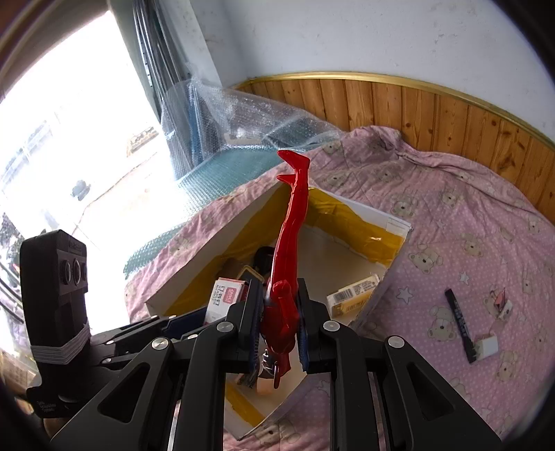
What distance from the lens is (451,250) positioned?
0.300 m

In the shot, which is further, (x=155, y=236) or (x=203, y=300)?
(x=155, y=236)

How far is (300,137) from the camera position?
0.634 metres

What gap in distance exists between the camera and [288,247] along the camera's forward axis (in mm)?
112

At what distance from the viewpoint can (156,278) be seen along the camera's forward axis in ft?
1.453

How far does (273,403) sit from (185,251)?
0.379 meters

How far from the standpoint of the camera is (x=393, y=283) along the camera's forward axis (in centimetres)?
30.3

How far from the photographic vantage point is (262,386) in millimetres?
230

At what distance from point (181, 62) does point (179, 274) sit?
3.308 feet

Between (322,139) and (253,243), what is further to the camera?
(322,139)

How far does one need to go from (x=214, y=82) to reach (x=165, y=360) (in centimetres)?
94.9

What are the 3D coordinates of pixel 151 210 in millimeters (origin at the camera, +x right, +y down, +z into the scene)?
(-447, -72, 683)

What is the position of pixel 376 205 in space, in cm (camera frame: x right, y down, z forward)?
(21.3, -5.0, 40.9)

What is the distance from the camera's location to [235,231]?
1.090 feet

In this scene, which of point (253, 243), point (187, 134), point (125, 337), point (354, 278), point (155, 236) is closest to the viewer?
point (125, 337)

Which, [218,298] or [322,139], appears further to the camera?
[322,139]

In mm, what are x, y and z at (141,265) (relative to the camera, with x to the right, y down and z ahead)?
(-355, 95, 487)

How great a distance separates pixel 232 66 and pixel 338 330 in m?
0.967

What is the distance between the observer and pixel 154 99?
2.404ft

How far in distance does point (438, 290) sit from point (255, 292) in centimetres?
33.0

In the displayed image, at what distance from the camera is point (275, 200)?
36.5 cm

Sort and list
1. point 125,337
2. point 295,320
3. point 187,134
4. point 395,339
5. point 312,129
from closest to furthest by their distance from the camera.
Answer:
point 395,339, point 295,320, point 125,337, point 312,129, point 187,134

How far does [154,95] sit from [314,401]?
45.62 inches
